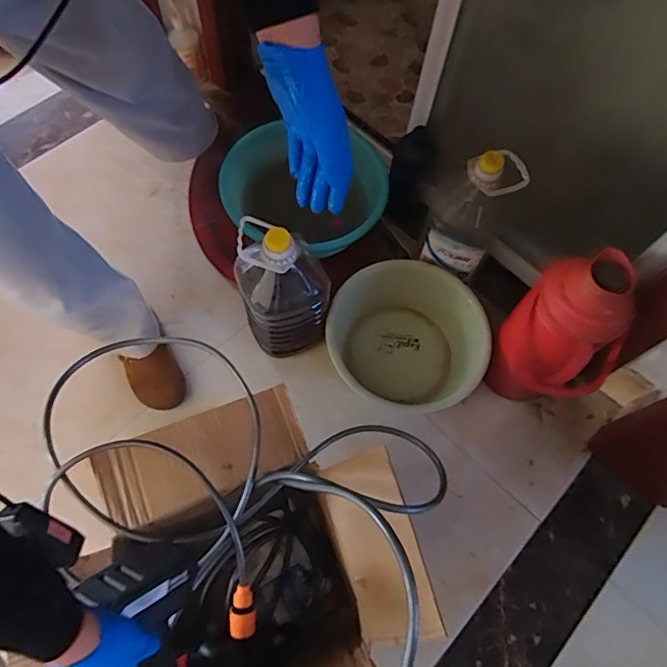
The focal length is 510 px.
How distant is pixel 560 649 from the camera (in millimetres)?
872

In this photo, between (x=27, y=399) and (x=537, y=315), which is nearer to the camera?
(x=537, y=315)

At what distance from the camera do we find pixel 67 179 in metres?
1.195

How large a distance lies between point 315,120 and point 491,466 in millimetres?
758

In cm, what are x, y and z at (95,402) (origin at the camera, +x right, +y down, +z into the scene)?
(-47.3, 13.7, 100.6)

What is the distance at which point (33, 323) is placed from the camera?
3.327 ft

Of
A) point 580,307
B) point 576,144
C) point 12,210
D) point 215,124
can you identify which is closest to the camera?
point 12,210

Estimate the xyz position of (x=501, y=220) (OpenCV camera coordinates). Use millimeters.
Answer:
(345, -233, 1040)

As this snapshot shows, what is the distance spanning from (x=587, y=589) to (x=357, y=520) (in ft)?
1.724

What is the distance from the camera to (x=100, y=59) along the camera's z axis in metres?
0.675

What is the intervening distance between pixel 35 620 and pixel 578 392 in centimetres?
82.4

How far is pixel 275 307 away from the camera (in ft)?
2.794

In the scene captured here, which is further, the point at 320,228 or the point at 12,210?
the point at 320,228

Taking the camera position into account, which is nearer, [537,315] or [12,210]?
[12,210]

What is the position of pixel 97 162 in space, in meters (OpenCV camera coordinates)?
(-0.573, -0.414, 1.226)

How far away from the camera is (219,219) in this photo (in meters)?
1.148

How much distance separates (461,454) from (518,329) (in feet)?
0.905

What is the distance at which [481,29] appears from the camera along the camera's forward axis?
84.1cm

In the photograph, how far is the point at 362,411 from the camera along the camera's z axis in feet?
3.289

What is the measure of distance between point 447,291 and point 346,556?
1.788 feet

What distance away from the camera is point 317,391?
3.339 ft

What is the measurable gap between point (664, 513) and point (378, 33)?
1.431m

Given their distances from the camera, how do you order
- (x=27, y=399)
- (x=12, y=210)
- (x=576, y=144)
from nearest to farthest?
(x=12, y=210) → (x=576, y=144) → (x=27, y=399)
